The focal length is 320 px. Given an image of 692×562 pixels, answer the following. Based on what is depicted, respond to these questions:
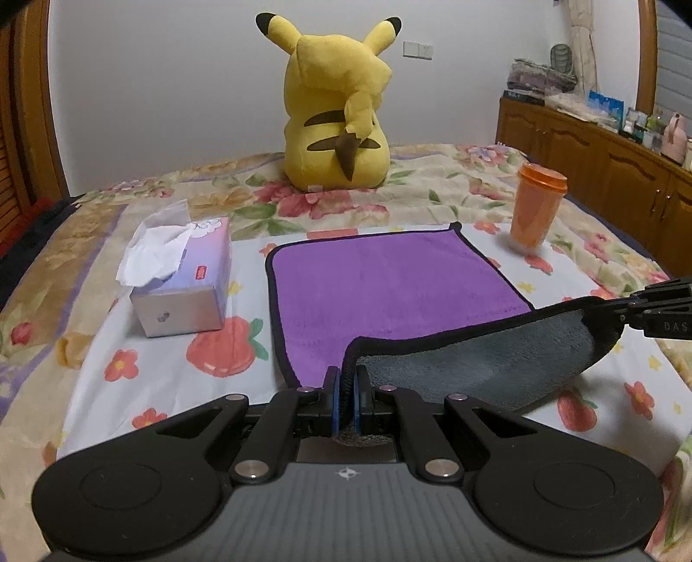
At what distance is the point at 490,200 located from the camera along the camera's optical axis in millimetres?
669

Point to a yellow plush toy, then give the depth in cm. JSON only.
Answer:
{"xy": [337, 113], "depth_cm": 57.6}

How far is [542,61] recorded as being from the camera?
1.38 metres

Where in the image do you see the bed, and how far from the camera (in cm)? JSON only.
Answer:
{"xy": [108, 346], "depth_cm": 27.0}

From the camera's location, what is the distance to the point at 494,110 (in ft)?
5.25

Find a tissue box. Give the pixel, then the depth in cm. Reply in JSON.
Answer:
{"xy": [182, 285], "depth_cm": 27.1}

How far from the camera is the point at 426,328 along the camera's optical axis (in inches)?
12.40

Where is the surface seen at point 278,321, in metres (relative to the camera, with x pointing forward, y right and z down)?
(0.315, -0.070, 0.022)

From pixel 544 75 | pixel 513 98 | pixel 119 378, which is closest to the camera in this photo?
pixel 119 378

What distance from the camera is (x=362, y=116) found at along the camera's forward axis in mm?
552

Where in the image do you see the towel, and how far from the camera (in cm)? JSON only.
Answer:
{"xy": [389, 281], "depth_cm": 37.5}

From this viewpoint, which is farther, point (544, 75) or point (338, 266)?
point (544, 75)

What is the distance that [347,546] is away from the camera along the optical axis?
40 millimetres

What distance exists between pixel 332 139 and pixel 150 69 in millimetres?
1289

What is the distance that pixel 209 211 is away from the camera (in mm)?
594

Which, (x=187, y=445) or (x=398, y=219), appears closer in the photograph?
(x=187, y=445)

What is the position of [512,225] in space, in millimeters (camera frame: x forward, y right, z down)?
(456, 260, -117)

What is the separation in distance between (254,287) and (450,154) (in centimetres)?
83.1

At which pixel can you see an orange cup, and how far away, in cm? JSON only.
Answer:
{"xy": [536, 208], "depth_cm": 40.4}

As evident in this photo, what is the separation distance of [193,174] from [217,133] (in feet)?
2.58

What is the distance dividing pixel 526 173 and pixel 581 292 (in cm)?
19.2

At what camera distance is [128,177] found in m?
1.32
